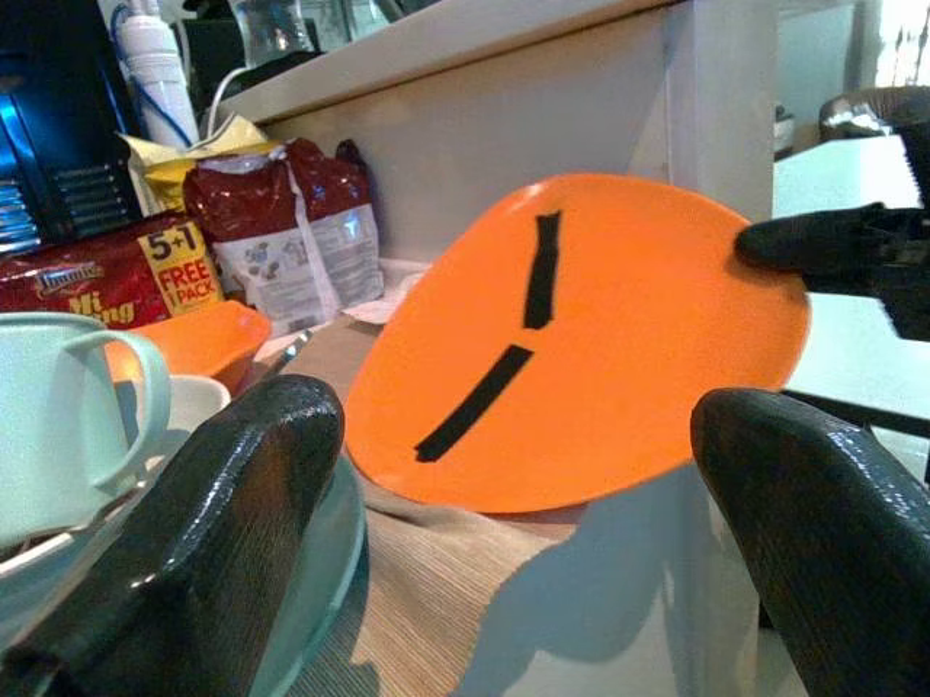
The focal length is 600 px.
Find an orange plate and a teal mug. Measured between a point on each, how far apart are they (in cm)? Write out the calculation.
Orange plate: at (663, 320), depth ≈ 28.5 cm
Teal mug: at (69, 463), depth ≈ 21.7 cm
Offset across the image ≈ 24.7 cm
Depth offset = 28.5 - 21.7 = 6.8 cm
Straight-line distance = sqrt(offset across the image^2 + depth offset^2) = sqrt(24.7^2 + 6.8^2) = 25.6 cm
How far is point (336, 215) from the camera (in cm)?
59.2
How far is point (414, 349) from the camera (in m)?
0.360
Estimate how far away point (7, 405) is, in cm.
21.0
